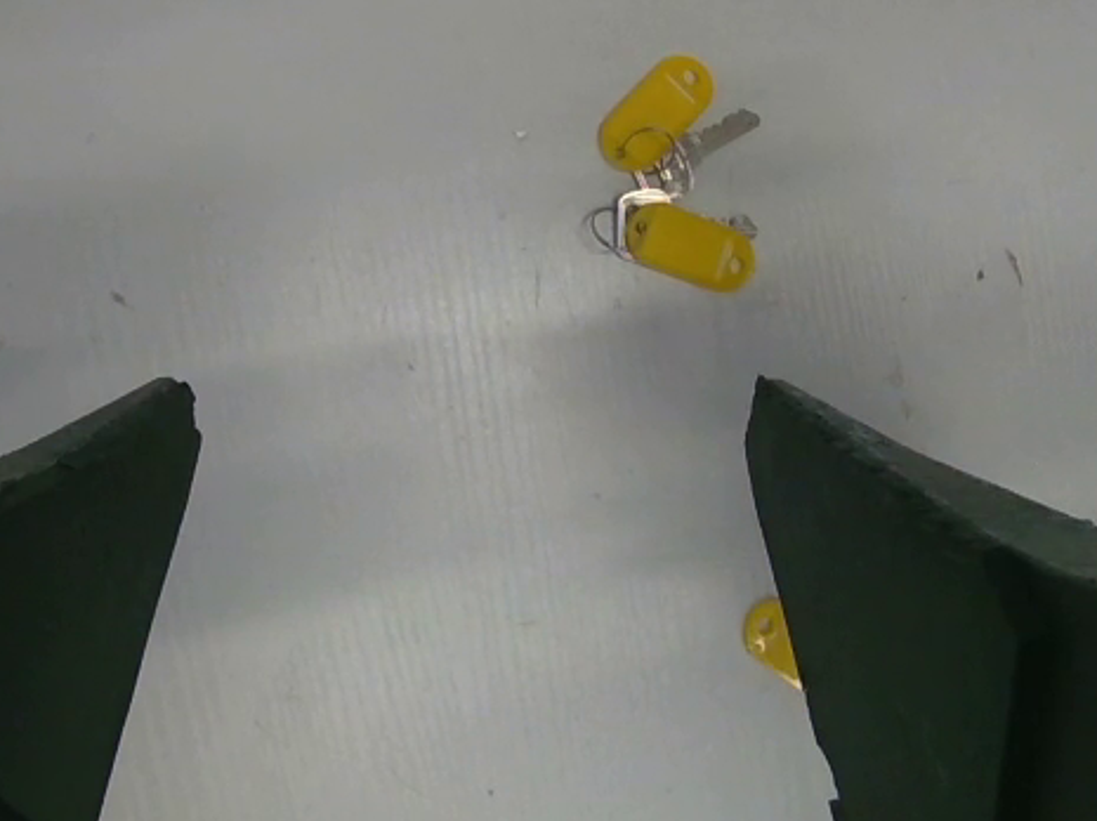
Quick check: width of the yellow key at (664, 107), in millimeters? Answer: 23 mm
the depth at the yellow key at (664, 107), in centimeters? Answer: 31.4 cm
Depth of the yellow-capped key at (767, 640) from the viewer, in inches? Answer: 12.5 in
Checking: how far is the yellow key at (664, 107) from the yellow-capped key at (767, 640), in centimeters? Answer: 18.6 cm
